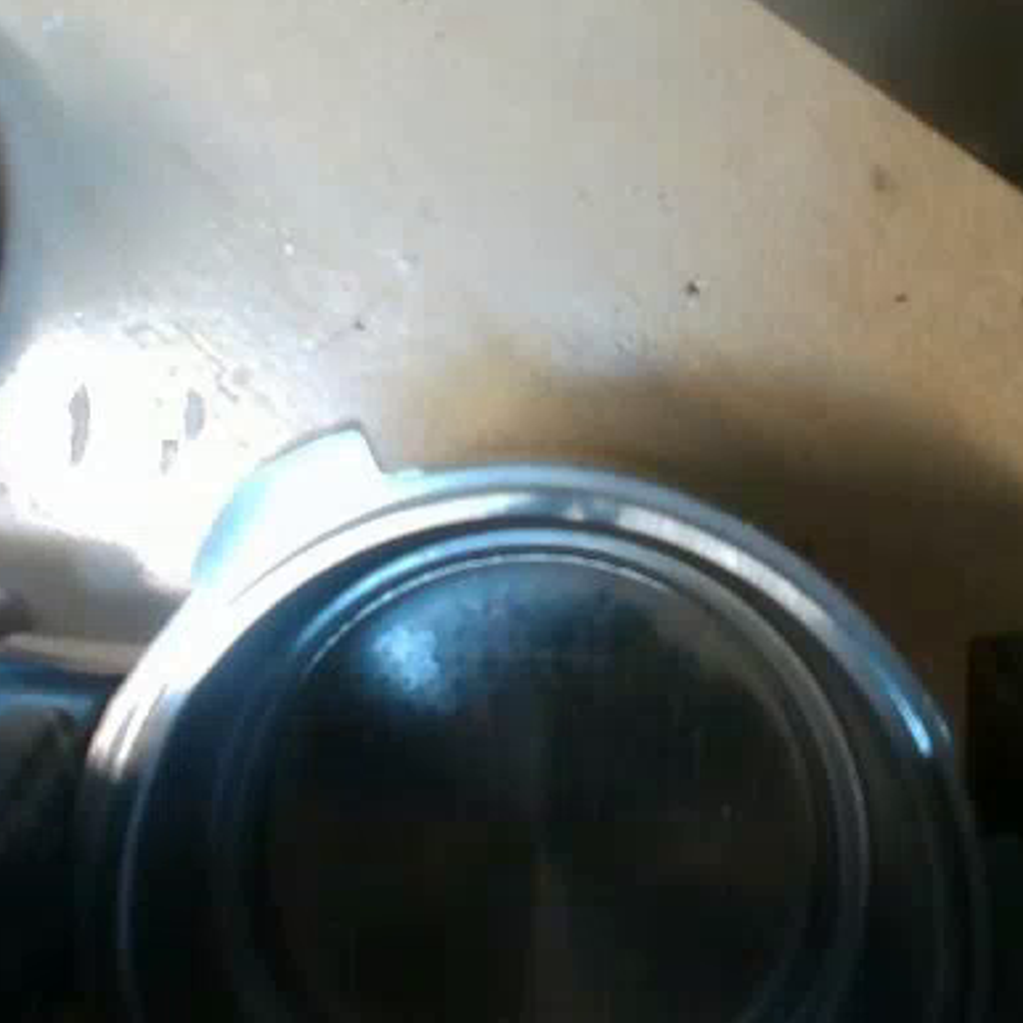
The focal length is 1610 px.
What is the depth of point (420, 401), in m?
0.143
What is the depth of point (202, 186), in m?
0.145
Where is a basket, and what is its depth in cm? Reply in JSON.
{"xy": [541, 796], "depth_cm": 13.1}
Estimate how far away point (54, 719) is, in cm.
10.3
